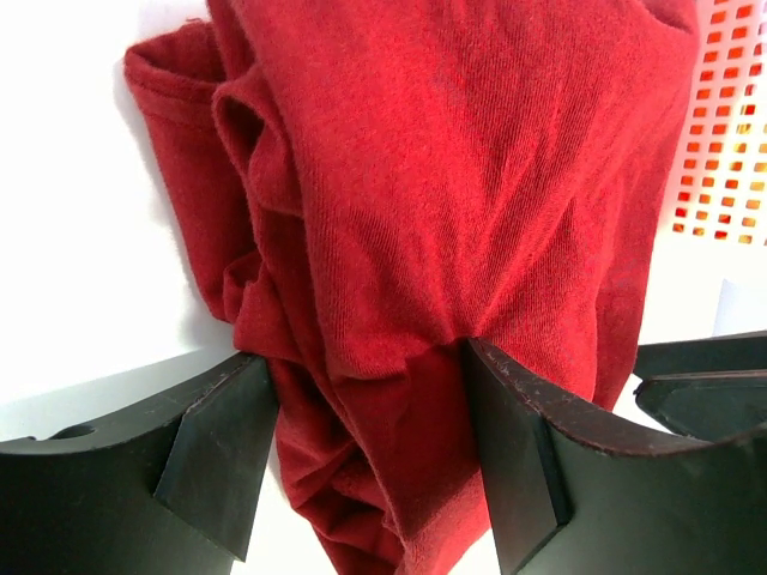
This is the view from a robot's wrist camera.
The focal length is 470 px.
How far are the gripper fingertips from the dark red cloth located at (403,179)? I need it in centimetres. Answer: 6.1 centimetres
